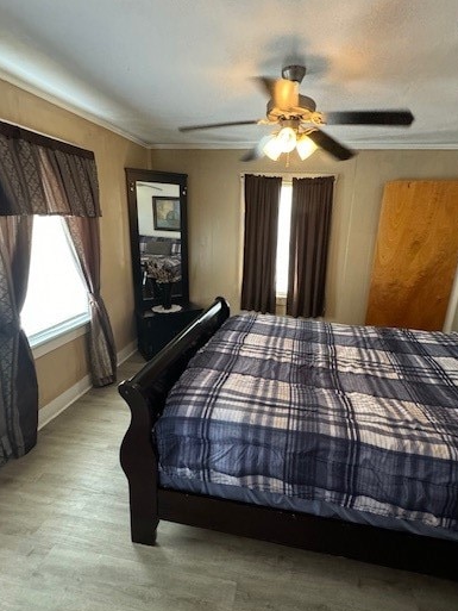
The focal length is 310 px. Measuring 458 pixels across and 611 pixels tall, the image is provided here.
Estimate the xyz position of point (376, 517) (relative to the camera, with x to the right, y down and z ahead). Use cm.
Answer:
(62, 88, 127)

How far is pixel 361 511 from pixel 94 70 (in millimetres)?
2611

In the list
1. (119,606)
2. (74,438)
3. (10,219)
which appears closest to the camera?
(119,606)

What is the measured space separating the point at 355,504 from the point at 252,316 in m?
1.70

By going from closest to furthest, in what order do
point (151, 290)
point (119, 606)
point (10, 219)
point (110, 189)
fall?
1. point (119, 606)
2. point (10, 219)
3. point (110, 189)
4. point (151, 290)

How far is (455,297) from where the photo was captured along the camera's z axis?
3.12 metres

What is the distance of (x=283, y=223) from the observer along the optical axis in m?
3.56

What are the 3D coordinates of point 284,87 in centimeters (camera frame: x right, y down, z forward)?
(27, -103, 144)

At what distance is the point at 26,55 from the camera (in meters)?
1.68

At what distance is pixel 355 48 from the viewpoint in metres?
1.39

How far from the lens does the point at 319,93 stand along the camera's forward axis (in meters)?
1.97

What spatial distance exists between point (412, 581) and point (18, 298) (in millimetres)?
2609

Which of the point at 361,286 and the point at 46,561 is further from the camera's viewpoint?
the point at 361,286

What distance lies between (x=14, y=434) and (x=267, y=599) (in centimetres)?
174

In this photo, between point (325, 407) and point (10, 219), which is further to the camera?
point (10, 219)

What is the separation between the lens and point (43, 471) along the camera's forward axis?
2.02 metres

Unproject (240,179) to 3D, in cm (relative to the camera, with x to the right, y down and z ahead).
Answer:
(15, -144, 351)

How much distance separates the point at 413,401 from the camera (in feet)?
5.03

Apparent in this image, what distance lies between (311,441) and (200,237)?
2.96 m

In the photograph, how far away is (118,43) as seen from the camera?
4.87ft

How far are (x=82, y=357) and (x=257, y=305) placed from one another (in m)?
1.96

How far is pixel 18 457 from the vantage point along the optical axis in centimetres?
211

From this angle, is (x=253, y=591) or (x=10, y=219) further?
(x=10, y=219)
